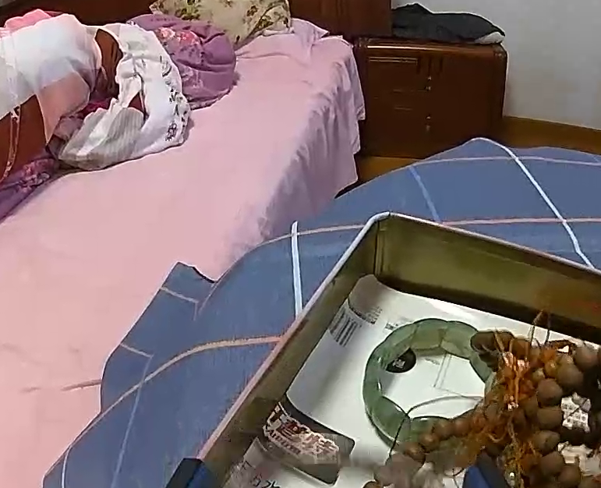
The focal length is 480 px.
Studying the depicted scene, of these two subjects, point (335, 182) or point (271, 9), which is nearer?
point (335, 182)

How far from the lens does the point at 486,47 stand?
1515 mm

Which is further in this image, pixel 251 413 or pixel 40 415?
pixel 40 415

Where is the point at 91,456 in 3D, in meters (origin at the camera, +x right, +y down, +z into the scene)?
(-0.115, 0.107, 0.221)

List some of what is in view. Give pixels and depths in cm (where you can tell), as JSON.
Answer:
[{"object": "green jade bangle", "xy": [394, 368]}, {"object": "metal tin", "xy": [495, 255], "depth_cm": 20.9}, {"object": "pink bed", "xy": [19, 290], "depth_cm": 54.2}, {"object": "nightstand", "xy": [433, 87], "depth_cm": 159.0}]

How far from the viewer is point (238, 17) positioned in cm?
147.6

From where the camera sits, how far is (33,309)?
1.654ft

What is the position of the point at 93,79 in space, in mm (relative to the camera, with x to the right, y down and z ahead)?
(-428, -360, 898)

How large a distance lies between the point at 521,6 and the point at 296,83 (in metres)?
1.187

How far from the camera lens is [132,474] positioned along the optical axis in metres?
0.177

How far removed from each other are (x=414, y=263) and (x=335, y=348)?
2.46 inches

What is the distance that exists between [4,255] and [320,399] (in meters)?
0.635

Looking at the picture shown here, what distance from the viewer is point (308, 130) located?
96.0 centimetres

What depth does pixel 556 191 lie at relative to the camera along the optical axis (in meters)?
0.323

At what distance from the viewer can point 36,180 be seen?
81.2 cm

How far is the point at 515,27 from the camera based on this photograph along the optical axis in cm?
173.9

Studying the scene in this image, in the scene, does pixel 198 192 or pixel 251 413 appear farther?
pixel 198 192

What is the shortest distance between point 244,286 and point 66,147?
29.24 inches
